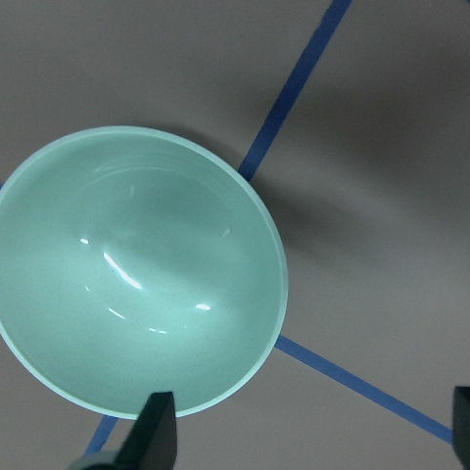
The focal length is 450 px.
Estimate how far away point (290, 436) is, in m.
0.30
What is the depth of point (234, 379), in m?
0.22
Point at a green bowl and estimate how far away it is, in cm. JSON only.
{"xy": [134, 276], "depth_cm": 26.7}
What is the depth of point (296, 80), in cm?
25.1
